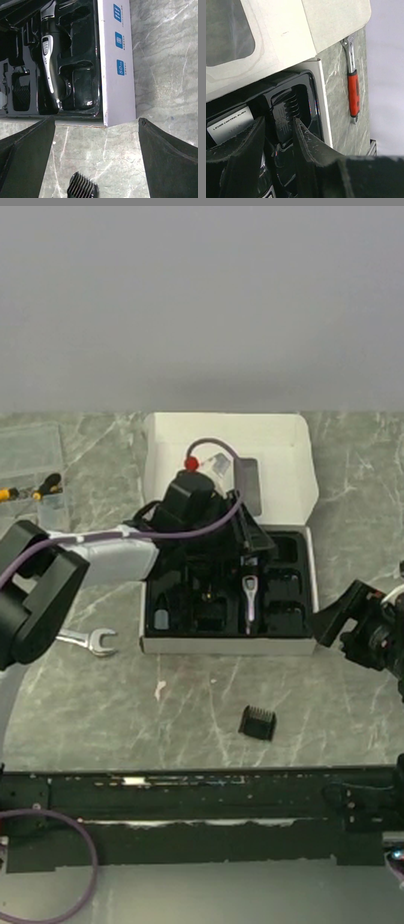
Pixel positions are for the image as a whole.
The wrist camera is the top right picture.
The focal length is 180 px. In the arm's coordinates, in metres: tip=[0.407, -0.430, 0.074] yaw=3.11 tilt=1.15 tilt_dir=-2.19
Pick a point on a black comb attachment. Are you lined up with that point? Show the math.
Black comb attachment: at (286, 115)
Where the gripper would land if it went straight down: (274, 120)
Gap right in the picture ≈ 0.014 m
Gap up in the picture ≈ 0.003 m
Picture right, in the arm's axes = (cos(yaw), sin(yaw)) = (cos(3.11), sin(3.11)) = (-1.000, 0.032)
Picture up, in the arm's axes = (-sin(yaw), cos(yaw)) = (-0.032, -1.000)
Move = gap right × picture right + gap up × picture up = 0.014 × (-1.000, 0.032) + 0.003 × (-0.032, -1.000) = (-0.014, -0.003) m
Goal = tip + move = (0.407, -0.430) + (-0.014, -0.003) = (0.393, -0.433) m
Distance to move = √((-0.014)² + (-0.003)²) = 0.014 m
Lined up (within 0.02 m)? 0.014 < 0.02, so yes
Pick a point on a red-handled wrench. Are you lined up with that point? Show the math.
Red-handled wrench: at (352, 88)
Where the gripper would land if it went straight down: (274, 120)
Gap right in the picture ≈ 0.287 m
Gap up in the picture ≈ 0.039 m
Picture right, in the arm's axes = (cos(yaw), sin(yaw)) = (cos(3.11), sin(3.11)) = (-1.000, 0.032)
Picture up, in the arm's axes = (-sin(yaw), cos(yaw)) = (-0.032, -1.000)
Move = gap right × picture right + gap up × picture up = 0.287 × (-1.000, 0.032) + 0.039 × (-0.032, -1.000) = (-0.288, -0.030) m
Goal = tip + move = (0.407, -0.430) + (-0.288, -0.030) = (0.119, -0.460) m
Distance to move = √((-0.288)² + (-0.030)²) = 0.290 m
Lined up (within 0.02 m)? 0.290 ≥ 0.02, so no
